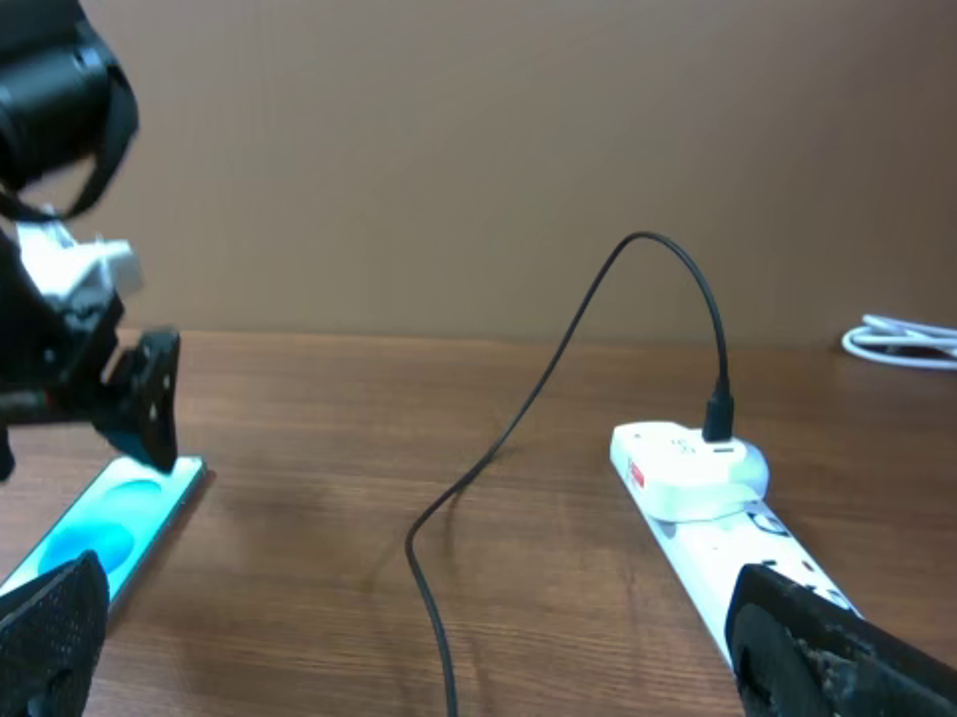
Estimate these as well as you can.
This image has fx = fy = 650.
how far do I still have to push forward to be even with the phone located at [116, 520] about 9.4in
Does the phone located at [116, 520] lie left or right of the jaws? left
